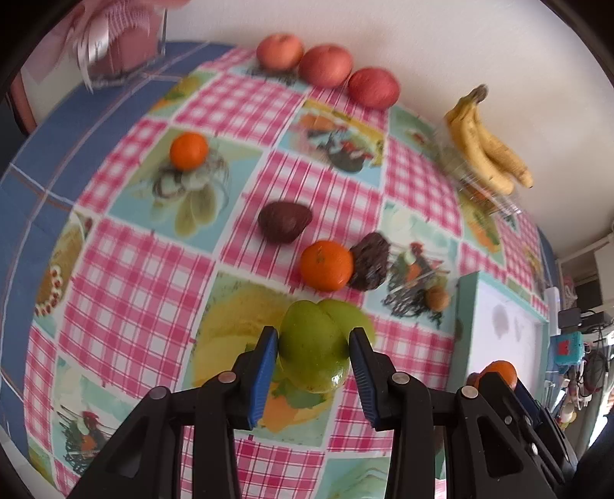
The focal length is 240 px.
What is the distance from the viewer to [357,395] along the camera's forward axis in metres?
0.163

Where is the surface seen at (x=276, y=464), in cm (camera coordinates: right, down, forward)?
(-2.4, 16.2, 12.3)

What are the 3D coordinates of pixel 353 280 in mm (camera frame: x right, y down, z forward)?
(35, 23, 176)

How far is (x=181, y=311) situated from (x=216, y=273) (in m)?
0.039

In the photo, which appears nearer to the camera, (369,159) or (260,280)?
(260,280)

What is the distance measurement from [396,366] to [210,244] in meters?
0.189

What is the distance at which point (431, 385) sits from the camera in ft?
0.599

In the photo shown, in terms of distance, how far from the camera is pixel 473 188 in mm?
300

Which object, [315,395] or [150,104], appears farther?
[150,104]

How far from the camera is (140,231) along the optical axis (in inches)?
6.27

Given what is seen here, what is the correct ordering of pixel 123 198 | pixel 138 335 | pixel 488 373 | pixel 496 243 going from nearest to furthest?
pixel 488 373 → pixel 138 335 → pixel 123 198 → pixel 496 243

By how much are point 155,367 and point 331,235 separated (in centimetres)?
18.0

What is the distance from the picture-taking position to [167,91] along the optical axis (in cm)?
21.9

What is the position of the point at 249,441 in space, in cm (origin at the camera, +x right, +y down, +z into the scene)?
(-4.4, 13.9, 12.7)

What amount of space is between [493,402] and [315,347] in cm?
12.4

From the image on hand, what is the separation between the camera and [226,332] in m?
0.155

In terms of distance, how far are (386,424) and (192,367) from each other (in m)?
0.136

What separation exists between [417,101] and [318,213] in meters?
0.333

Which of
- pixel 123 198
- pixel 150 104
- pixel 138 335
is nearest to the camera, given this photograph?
pixel 138 335

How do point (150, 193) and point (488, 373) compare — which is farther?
point (150, 193)

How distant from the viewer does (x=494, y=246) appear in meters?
0.281

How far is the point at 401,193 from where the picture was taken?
247 mm

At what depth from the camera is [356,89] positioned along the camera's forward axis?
0.282 m
